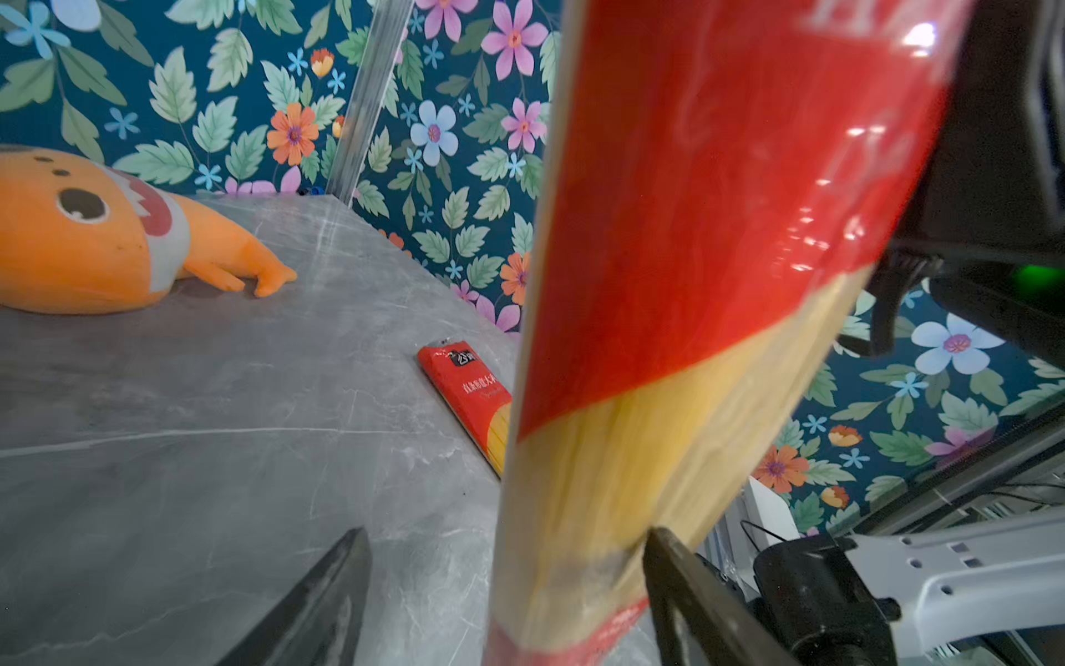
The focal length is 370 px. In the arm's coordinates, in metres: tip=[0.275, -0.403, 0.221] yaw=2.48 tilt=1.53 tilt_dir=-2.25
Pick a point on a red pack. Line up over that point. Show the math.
Red pack: at (467, 384)
Where the gripper would land: below the picture
Offset right in the picture ≈ 0.035 m
Offset up in the picture ≈ 0.286 m
Picture right, in the arm's axes = (cos(yaw), sin(yaw)) = (cos(2.48), sin(2.48)) = (-0.789, 0.614)
Picture up, in the arm's axes = (-sin(yaw), cos(yaw)) = (-0.614, -0.789)
Move = offset right × picture right + offset up × picture up = 0.035 × (-0.789, 0.614) + 0.286 × (-0.614, -0.789) = (-0.203, -0.204) m
Goal = tip + move = (0.275, -0.403) + (-0.203, -0.204) = (0.072, -0.607) m
Length of the move = √((-0.203)² + (-0.204)²) = 0.288 m
Lined up before the move (within 0.02 m)? 0.288 ≥ 0.02, so no
